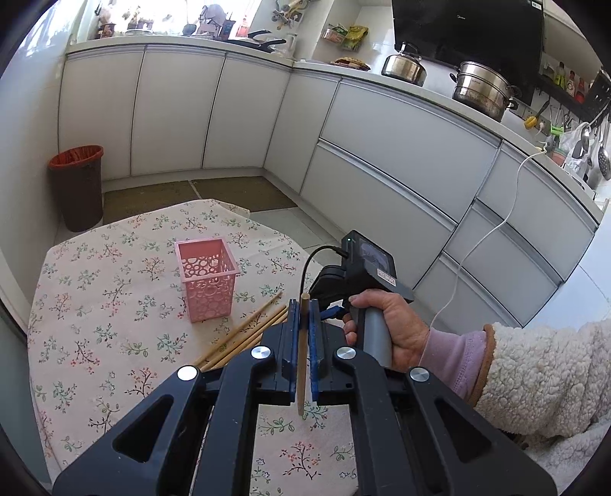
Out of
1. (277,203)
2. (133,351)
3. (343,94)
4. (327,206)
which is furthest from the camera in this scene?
(277,203)

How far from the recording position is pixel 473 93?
59.9cm

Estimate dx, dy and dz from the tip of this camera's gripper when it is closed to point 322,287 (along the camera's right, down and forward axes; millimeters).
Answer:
(22, 12, 161)

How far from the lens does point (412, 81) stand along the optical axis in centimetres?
84.1

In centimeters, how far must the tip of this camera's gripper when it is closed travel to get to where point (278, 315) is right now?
25.7

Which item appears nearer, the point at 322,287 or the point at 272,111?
the point at 322,287

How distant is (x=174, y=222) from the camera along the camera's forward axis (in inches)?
18.14

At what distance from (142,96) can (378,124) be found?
1.025 m

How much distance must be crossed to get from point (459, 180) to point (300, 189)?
2.602ft

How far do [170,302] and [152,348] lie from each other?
89mm

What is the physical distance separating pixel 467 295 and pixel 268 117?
4.281 ft

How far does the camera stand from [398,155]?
76.8 cm

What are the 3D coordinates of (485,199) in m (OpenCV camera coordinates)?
(0.562, -0.155, 0.564)

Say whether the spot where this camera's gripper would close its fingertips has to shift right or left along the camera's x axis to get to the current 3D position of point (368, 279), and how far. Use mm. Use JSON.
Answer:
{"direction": "right", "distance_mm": 68}

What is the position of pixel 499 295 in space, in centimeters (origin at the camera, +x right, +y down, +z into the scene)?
(64.1, 15.0, 56.9)

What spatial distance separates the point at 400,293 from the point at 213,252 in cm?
26.4

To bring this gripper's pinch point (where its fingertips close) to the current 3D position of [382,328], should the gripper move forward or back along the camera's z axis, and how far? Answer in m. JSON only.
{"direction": "forward", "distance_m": 0.091}

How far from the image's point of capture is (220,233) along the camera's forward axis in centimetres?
49.8

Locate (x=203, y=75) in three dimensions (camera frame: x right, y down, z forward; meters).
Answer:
(-0.476, -0.813, 0.800)

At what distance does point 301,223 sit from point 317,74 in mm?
782

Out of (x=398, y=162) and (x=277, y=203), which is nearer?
(x=398, y=162)

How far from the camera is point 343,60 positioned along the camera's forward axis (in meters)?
1.097

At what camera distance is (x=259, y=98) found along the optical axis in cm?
106.7

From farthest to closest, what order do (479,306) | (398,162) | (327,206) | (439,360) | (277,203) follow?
(277,203) > (327,206) > (398,162) > (479,306) > (439,360)

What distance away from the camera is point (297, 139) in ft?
3.738

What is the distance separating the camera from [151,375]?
0.226 meters

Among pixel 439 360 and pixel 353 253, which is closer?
pixel 439 360
